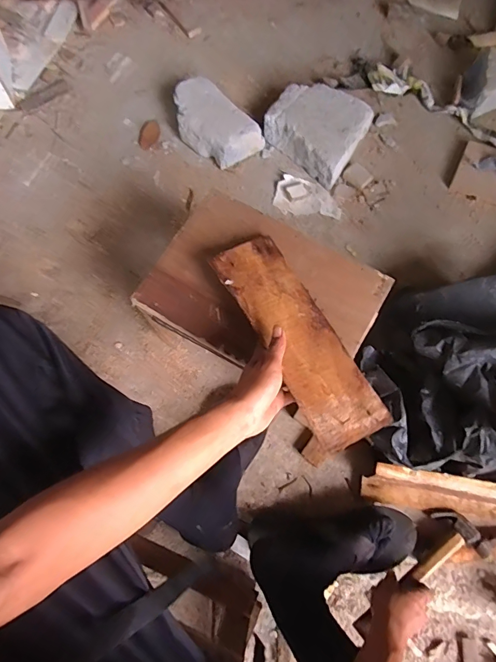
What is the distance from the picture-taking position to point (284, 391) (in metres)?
0.528

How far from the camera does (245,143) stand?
35.97 inches

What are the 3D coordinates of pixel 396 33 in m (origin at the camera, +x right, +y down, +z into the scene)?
(0.378, -0.751, 1.063)

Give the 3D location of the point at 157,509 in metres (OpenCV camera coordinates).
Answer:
(-0.089, 0.177, 0.396)

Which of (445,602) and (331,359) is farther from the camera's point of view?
(445,602)

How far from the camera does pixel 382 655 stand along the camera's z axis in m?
0.464

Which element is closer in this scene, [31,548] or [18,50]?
[31,548]

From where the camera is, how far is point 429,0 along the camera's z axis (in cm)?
107.6

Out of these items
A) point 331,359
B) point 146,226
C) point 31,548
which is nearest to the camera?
point 31,548

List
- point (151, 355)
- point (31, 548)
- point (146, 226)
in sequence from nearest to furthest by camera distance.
point (31, 548), point (151, 355), point (146, 226)

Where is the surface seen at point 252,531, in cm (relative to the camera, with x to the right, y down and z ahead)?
(0.8, 35.1, 69.6)

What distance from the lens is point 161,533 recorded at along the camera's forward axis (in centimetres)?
72.8

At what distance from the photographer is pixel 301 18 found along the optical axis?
3.529ft

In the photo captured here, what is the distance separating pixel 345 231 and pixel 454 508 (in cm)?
56.5

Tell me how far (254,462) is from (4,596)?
477 mm

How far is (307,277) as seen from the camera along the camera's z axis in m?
0.609

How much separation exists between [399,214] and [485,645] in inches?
31.65

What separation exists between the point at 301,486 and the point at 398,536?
17.4 cm

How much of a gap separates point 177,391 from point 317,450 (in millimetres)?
281

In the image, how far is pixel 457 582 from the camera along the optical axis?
2.157ft

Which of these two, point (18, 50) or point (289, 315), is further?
point (18, 50)

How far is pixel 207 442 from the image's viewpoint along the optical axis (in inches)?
16.61

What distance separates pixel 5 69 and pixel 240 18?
585 millimetres
